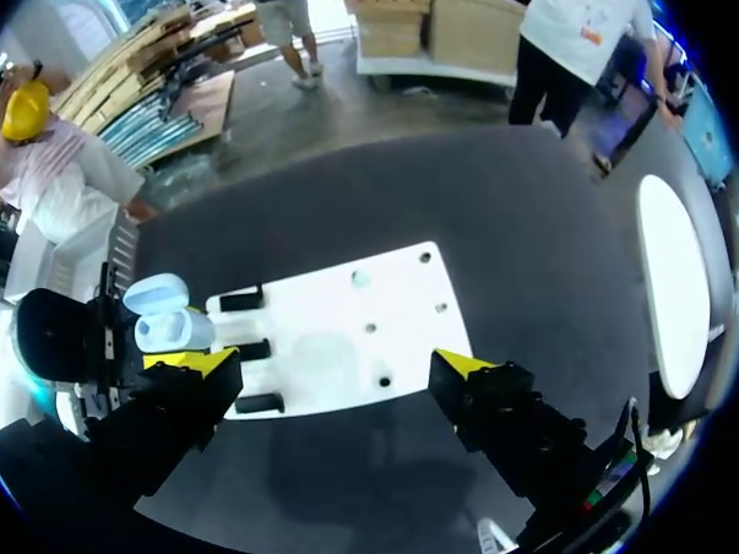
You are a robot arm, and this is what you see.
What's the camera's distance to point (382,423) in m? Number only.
0.249

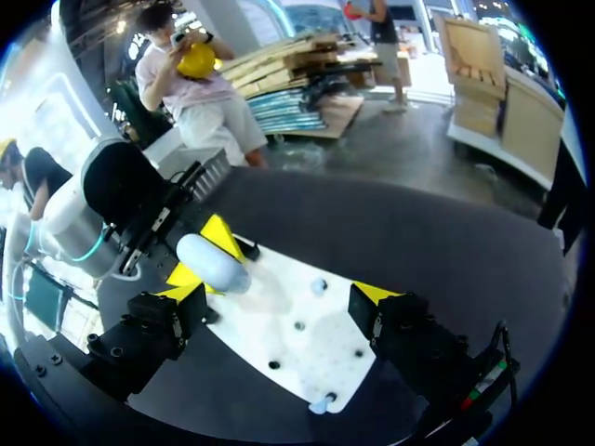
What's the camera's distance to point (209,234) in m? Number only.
0.146

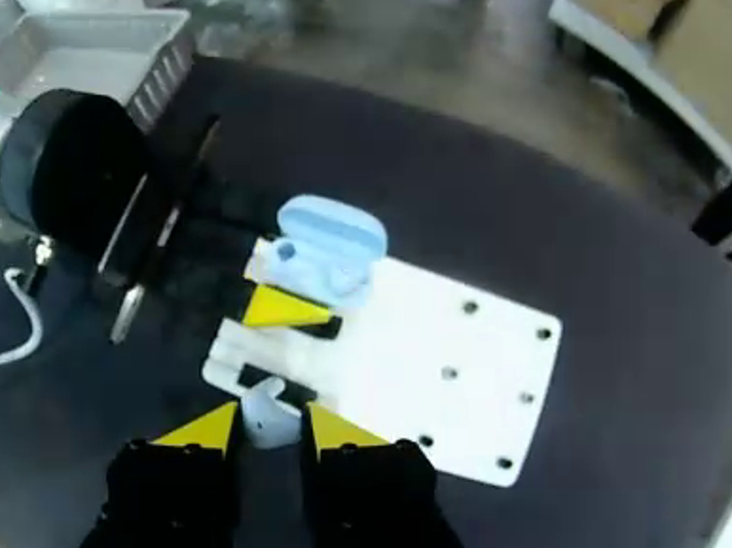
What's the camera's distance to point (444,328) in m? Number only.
0.344

